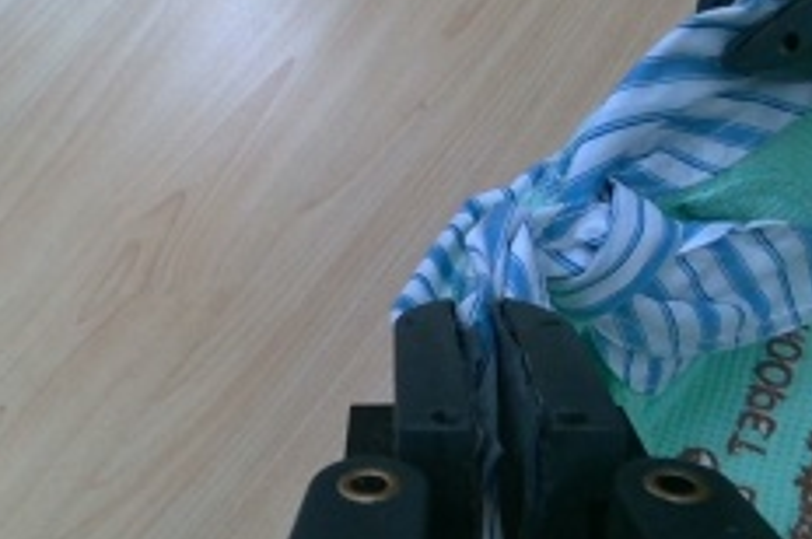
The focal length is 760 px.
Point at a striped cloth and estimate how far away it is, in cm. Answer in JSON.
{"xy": [638, 309], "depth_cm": 13.6}
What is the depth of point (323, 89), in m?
0.295
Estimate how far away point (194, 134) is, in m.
0.299
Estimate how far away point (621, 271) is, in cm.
12.8
